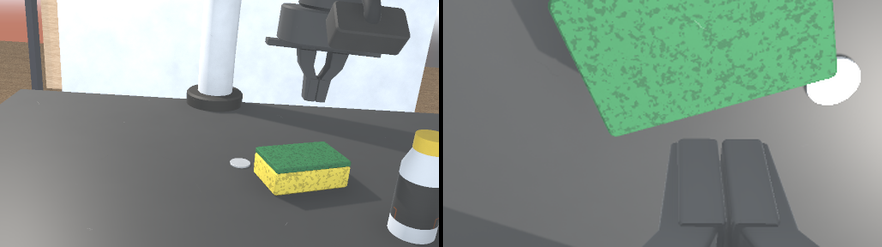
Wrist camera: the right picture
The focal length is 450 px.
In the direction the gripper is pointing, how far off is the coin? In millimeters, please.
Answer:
95 millimetres
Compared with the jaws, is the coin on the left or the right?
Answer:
right
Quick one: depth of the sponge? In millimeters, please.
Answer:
146 millimetres
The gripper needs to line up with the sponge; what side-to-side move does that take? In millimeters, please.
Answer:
left 2 millimetres
